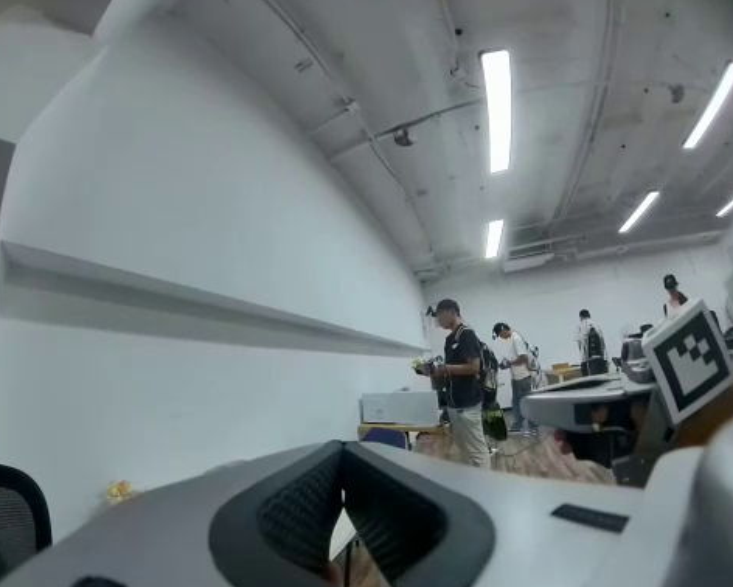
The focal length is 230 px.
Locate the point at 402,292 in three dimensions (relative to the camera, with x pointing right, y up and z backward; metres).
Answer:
(0.512, 0.015, -3.319)

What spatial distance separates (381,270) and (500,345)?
3419 millimetres

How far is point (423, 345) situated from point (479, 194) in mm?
2477

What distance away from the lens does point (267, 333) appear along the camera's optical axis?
1.092 meters

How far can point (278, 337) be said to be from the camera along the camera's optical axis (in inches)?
45.56

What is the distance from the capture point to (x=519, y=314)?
452.6cm

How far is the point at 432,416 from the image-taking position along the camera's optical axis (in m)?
1.486

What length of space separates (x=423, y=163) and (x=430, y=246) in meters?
1.591

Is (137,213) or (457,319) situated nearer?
(137,213)

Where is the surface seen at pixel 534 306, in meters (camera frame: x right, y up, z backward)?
(3.500, -0.174, -4.454)

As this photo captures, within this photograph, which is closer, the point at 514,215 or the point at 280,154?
the point at 280,154

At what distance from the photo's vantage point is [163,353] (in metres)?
0.606

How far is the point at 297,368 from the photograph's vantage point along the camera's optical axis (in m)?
1.226

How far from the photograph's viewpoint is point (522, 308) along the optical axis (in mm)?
4529

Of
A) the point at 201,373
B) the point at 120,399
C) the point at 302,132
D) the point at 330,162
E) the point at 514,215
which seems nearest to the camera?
the point at 120,399

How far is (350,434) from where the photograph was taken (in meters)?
1.539

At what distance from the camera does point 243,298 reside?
0.826 meters

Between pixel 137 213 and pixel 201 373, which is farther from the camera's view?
pixel 201 373

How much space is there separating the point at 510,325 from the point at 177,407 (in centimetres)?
536.9

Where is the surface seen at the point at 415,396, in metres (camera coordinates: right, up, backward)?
(0.370, -0.736, -1.590)

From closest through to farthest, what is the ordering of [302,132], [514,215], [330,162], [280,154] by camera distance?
[280,154] < [302,132] < [330,162] < [514,215]

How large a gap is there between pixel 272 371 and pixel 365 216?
2.036 m

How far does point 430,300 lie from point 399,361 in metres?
2.470
